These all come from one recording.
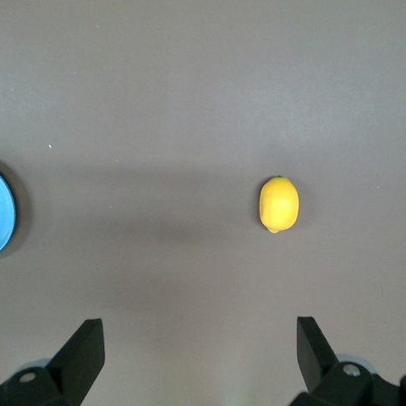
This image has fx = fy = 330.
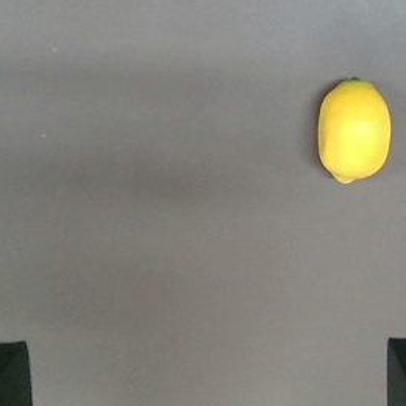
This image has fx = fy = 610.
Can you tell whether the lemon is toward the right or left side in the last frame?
right
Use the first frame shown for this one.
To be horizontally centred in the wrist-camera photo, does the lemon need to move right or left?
left
